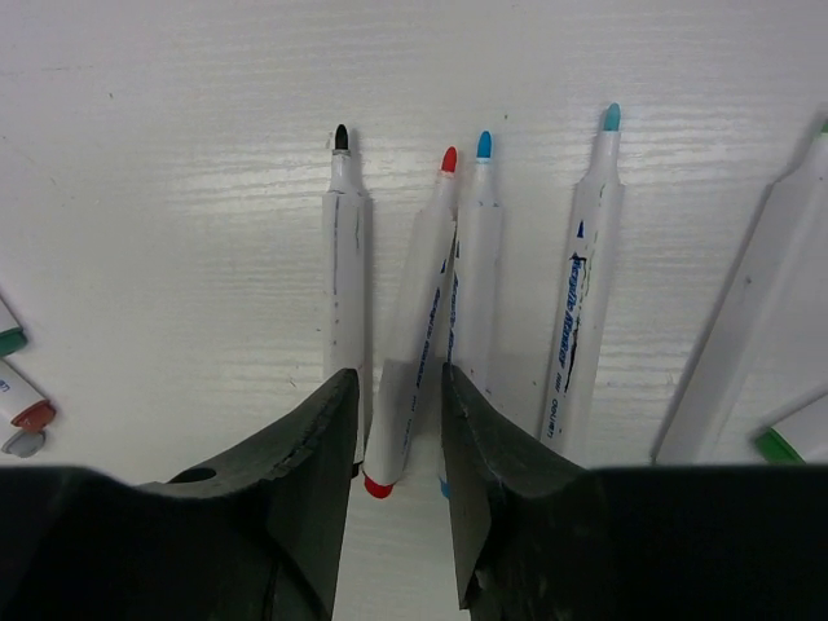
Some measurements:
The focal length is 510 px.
1. How much left-right adjustment before the fingers are lined up with the pen at pixel (599, 193), in cm?
right: 5.6
2. How much lateral travel brings the tool tip in line with the green cap at pixel (771, 445), in cm?
right: 10.7
3. What advance is still needed to bring the fingertips level with the pen at pixel (599, 193), in cm? Number only.
3.4
